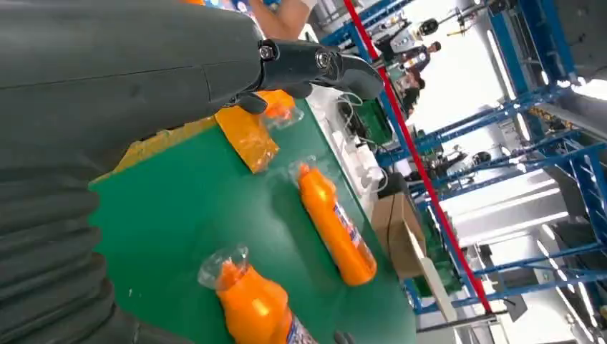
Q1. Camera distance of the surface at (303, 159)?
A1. Close to 0.740 m.

